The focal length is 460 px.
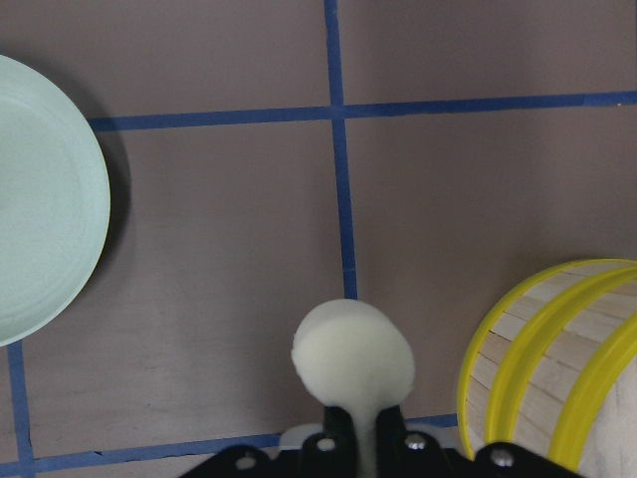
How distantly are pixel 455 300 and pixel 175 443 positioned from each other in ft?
0.764

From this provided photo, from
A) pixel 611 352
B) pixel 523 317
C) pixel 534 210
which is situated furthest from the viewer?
pixel 534 210

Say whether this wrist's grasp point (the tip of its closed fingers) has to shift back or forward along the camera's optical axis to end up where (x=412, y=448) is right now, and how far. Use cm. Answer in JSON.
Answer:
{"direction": "back", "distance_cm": 4.9}

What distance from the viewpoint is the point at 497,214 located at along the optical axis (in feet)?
1.157

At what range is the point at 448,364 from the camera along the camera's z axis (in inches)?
13.81

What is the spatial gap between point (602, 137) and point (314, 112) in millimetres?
227

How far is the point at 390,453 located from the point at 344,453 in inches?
0.48

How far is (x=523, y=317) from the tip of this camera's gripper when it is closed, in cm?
17.9

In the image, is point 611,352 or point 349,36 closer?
point 611,352

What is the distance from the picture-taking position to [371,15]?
34.3 centimetres

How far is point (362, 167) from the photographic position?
344 mm

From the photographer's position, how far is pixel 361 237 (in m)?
0.345

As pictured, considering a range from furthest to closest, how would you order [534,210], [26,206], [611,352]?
[534,210], [26,206], [611,352]

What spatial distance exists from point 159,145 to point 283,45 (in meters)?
0.116

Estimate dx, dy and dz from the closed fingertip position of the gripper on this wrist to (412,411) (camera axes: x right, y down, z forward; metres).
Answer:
(0.056, 0.073, 0.189)

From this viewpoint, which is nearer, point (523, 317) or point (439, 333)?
point (523, 317)

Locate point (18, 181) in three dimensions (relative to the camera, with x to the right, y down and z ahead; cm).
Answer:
(-21.3, -3.9, 32.1)

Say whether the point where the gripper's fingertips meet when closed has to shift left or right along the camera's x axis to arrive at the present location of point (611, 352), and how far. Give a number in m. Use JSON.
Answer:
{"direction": "right", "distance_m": 0.130}

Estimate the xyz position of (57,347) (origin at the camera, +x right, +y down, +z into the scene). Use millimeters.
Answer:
(-190, 78, 328)

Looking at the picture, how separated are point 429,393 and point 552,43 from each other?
0.286 meters

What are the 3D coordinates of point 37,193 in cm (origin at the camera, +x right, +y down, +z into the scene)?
(-20.0, -3.1, 32.2)

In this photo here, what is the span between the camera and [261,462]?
10.6 centimetres

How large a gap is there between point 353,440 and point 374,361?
0.148 ft

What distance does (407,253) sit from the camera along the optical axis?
34.8cm

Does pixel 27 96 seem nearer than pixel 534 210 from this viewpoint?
Yes

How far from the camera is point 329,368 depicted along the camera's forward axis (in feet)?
0.528

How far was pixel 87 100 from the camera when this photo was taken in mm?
327
